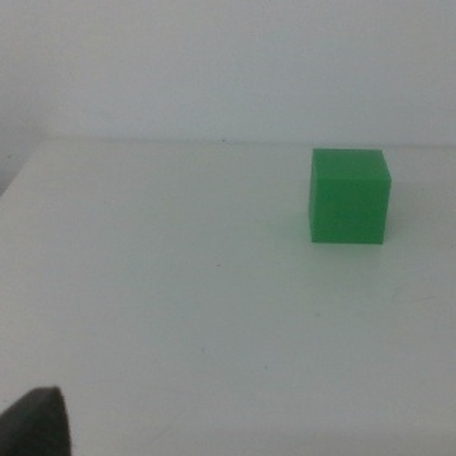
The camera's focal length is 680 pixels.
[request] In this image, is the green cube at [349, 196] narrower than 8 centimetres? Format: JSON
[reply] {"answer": true}
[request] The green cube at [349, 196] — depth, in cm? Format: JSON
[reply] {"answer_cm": 47.4}
